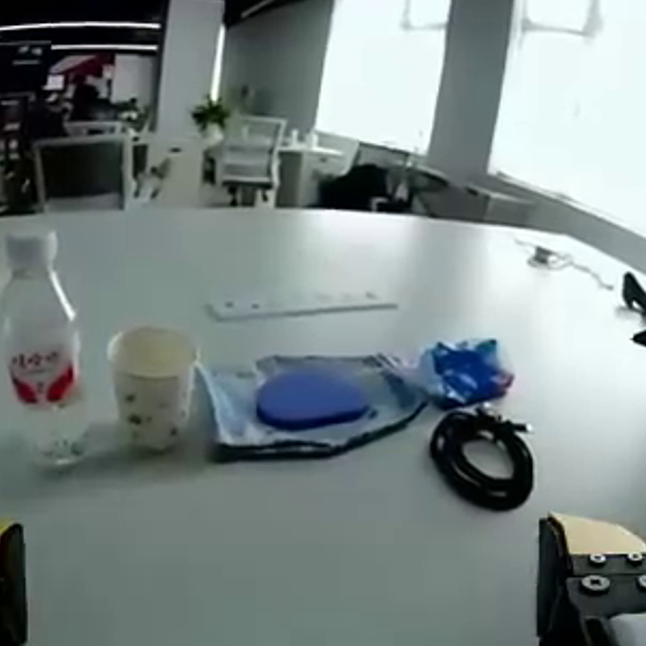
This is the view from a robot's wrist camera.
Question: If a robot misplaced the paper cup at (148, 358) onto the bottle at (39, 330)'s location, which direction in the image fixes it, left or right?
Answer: Right.

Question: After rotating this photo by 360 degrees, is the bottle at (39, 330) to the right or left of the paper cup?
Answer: Left.

